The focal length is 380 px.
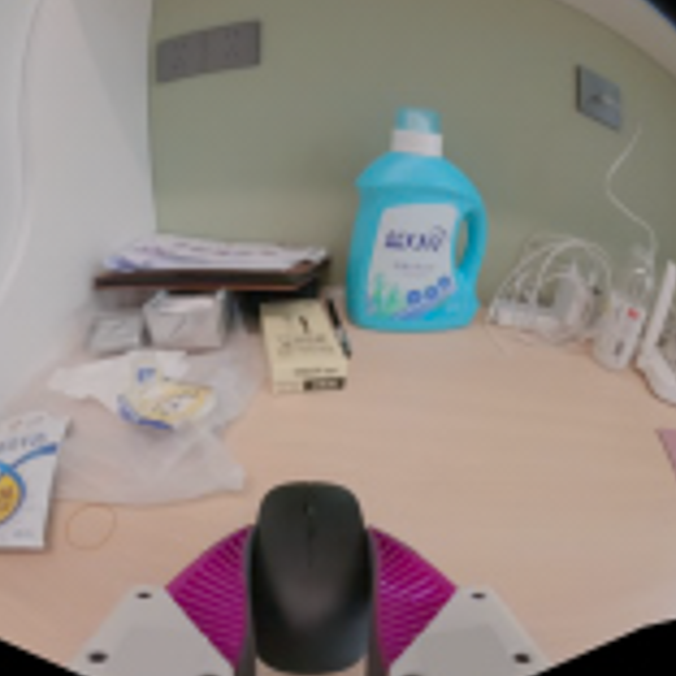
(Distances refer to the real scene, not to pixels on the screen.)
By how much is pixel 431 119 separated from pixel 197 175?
1.174 ft

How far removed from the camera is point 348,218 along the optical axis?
54.1 cm

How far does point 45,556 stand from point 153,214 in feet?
1.759

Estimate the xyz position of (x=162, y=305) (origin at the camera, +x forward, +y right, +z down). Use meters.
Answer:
(0.385, -0.191, -0.041)

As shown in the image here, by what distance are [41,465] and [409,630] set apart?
307mm

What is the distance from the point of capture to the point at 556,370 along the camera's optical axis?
429mm

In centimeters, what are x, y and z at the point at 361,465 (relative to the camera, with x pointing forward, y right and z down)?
(28.4, 2.0, 9.9)

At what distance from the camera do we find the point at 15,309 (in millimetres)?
305

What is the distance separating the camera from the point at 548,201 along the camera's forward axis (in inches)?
18.85

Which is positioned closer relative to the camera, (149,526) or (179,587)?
(179,587)

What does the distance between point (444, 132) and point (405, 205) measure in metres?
0.176

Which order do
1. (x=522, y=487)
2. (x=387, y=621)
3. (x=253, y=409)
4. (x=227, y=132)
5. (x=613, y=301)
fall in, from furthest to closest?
(x=227, y=132), (x=613, y=301), (x=253, y=409), (x=522, y=487), (x=387, y=621)

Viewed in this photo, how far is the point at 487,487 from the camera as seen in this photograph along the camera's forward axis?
0.268 metres

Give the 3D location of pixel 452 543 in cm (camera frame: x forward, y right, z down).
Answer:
(22.3, 8.2, 13.7)

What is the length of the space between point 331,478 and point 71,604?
0.704 ft

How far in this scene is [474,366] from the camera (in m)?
0.420

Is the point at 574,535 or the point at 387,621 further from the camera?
the point at 574,535

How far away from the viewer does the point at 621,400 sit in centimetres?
38.2

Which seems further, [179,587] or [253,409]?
[253,409]

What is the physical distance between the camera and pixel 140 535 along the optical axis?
0.209m

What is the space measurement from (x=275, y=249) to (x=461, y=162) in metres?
0.296

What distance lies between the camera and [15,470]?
217mm

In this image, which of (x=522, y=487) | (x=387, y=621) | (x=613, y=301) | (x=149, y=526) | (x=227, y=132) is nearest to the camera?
(x=387, y=621)
